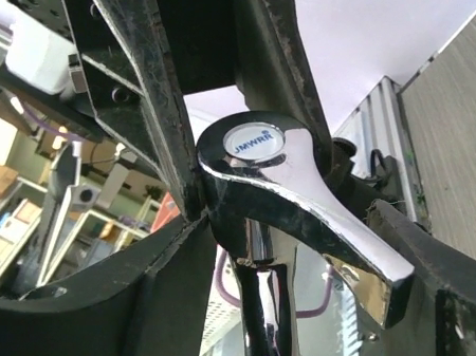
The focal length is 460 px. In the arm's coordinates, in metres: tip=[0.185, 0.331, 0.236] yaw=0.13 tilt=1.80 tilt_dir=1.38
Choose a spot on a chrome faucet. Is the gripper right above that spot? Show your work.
Chrome faucet: pixel (275, 206)
Spot straight below the gripper: right of the image
Gap right in the image ≈ 0.021 m (as if seen from straight overhead; perspective puts the point's pixel left of the landing spot)
Gap up in the image ≈ -0.039 m
Image right, in the arm's axes = (cos(yaw), sin(yaw)) = (cos(0.13), sin(0.13)) = (0.992, 0.130)
Image up, in the arm's axes = (-sin(yaw), cos(yaw)) = (-0.130, 0.992)
Move = gap right * image right + gap up * image up = 0.021 * (0.992, 0.130) + (-0.039) * (-0.130, 0.992) = (0.026, -0.036) m
Target = tip + move = (0.185, 0.331) + (0.026, -0.036) = (0.211, 0.295) m
Distance to move = sqrt(0.026^2 + (-0.036)^2) = 0.044 m
Lined up (within 0.02 m)? 0.044 >= 0.02, so no
